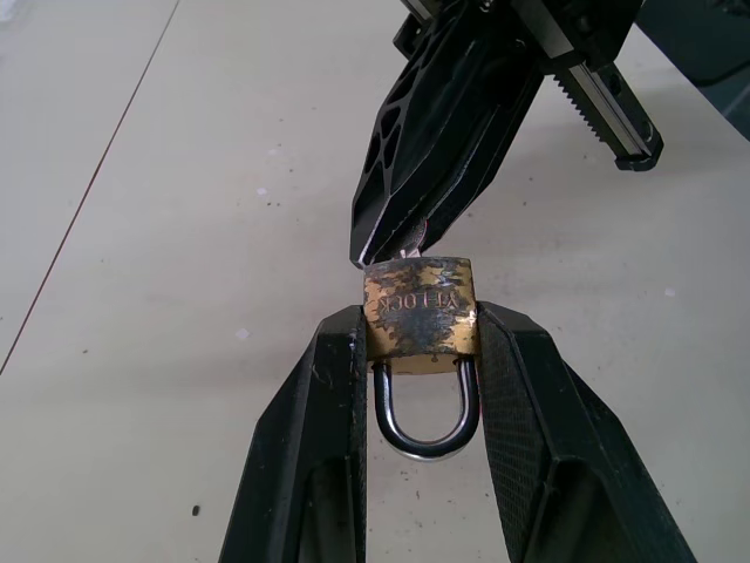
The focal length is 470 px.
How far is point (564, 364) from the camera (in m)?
0.072
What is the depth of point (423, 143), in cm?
11.2
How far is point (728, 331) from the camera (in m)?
0.185
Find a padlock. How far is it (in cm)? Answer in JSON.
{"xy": [420, 304], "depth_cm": 9.6}
